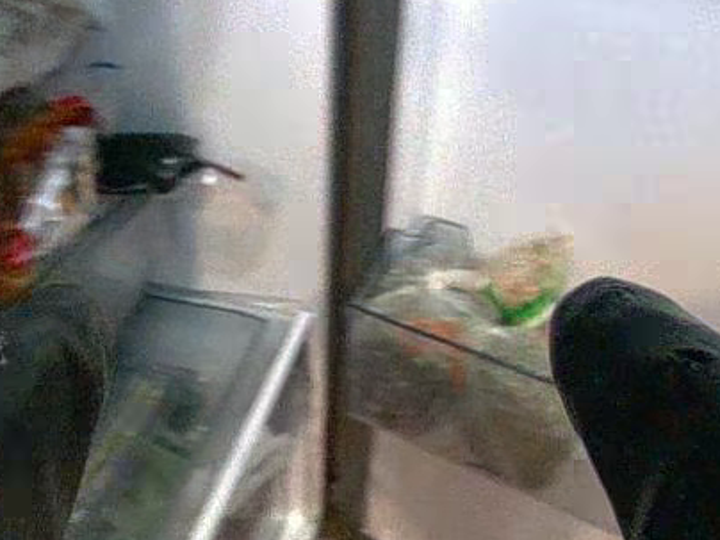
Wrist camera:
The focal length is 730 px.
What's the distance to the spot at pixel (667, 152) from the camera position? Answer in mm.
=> 428 millimetres
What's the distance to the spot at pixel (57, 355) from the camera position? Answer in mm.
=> 75 millimetres
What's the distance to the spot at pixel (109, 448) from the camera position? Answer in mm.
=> 478 millimetres
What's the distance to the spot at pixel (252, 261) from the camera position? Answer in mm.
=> 581 millimetres
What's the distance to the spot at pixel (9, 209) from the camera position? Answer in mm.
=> 401 millimetres
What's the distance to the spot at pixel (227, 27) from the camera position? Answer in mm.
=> 469 millimetres
